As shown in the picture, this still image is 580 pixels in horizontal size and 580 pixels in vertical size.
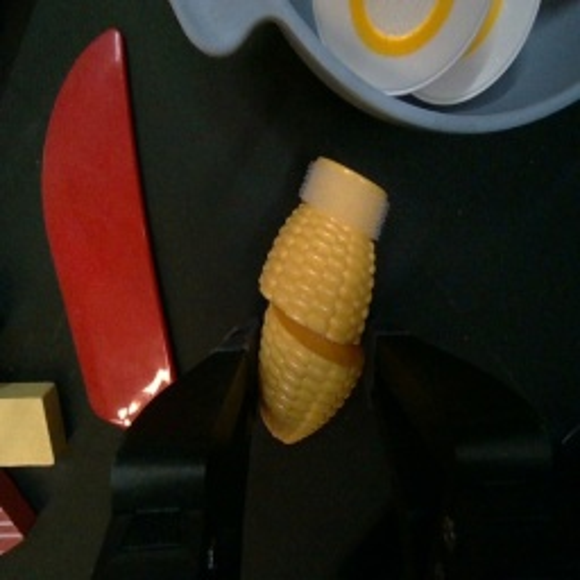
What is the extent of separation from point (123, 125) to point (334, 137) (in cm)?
7.4

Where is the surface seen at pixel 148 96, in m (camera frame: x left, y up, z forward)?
(0.051, 0.051, 0.126)

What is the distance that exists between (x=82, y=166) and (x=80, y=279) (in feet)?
0.102

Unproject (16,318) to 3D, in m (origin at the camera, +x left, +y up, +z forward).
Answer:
(0.109, -0.009, 0.139)

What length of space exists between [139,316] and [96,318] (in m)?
0.017

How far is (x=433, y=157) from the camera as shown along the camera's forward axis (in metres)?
0.131

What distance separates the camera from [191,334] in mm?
141

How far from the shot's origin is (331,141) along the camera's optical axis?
129 mm

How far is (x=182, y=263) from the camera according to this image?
0.136 meters

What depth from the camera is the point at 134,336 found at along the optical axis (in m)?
0.135

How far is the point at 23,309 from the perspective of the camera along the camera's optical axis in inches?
5.45

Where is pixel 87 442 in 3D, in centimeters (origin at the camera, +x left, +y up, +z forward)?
(8.6, -4.9, 14.7)

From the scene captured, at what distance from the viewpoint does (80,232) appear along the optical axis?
0.422 feet

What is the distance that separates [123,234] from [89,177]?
18mm

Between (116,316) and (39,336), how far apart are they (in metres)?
0.035

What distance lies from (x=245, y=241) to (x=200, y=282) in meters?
0.021

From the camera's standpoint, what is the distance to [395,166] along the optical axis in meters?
0.131

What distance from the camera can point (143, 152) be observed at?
128mm
